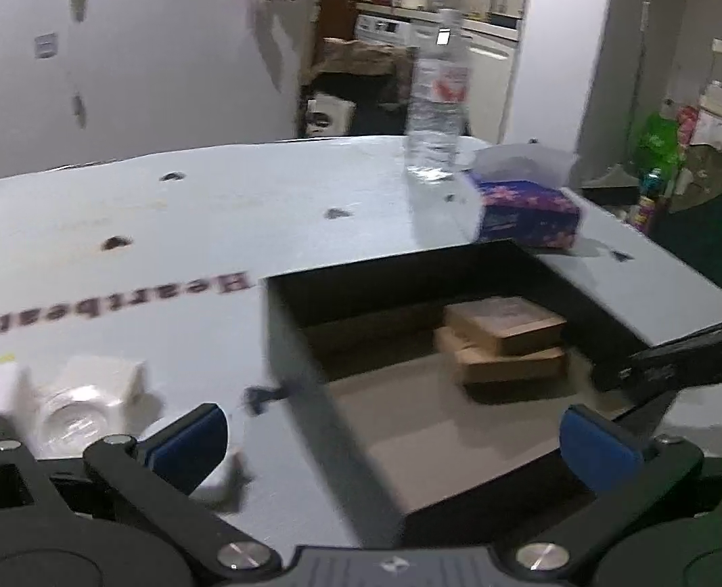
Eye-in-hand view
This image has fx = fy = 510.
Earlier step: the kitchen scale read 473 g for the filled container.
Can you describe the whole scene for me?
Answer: A black gripper with blue finger pads reaches over a white tabletop printed with dark lettering, where an open dark box holds two small brown boxes stacked together. White objects sit to the left, and a clear bottle and a purple-and-blue tissue pack stand behind the box. In the background there are pale walls, a counter with white cabinets and some clutter on the right.
Can you tell how far the point located at [6, 390] is from the camera (cm)? Digits only.
Answer: 22.8
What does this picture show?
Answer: A robot gripper with blue pads is over a white table holding an open dark box with small brown boxes inside, along with a water bottle and a tissue pack.
How far away does the spot at [544, 322] sit from the point where this was shot (cm)? Digits only.
Answer: 32.7
Need the closer of the spot at [656, 531] and the spot at [289, 528] to the camera.
Answer: spot at [656, 531]
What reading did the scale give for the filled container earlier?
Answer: 473 g
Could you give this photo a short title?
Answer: Gripper beside an open box
What's the depth to the white box located at [101, 382] (cm)? Digits only.
Answer: 26.0
